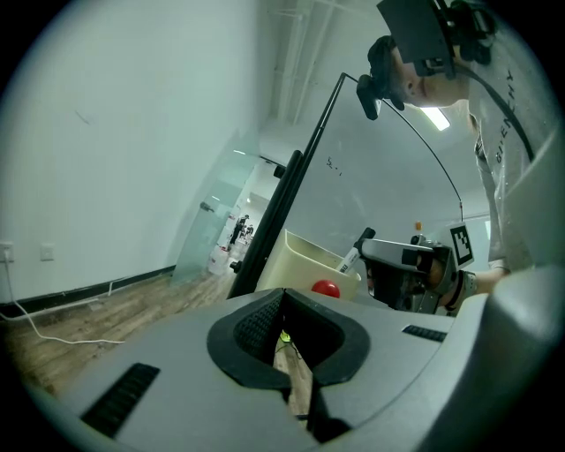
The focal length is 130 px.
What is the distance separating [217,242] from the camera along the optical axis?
233.1 cm

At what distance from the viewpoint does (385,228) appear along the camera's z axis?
30.6cm

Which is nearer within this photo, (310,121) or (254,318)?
(254,318)

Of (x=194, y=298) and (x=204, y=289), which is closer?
(x=194, y=298)

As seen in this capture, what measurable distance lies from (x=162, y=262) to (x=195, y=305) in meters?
0.656

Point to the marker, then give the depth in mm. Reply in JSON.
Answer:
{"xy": [352, 258], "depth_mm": 170}

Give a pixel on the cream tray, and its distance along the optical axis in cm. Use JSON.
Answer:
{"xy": [295, 256], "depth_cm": 14.5}

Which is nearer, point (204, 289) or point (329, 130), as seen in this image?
point (329, 130)

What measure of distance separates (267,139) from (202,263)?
106.04 inches

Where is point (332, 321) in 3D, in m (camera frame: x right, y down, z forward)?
(0.028, 0.054, 0.063)

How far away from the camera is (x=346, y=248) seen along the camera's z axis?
10.93 inches

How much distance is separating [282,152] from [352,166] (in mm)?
2612

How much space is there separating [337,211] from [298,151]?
0.156 meters

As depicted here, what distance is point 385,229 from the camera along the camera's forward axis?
30.6cm

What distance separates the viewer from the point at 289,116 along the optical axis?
2416mm

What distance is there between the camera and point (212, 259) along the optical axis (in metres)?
2.321

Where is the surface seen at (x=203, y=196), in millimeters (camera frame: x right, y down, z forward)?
(-1078, -392, 1644)

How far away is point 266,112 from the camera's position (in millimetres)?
2245

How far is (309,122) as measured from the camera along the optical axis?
243.7 cm
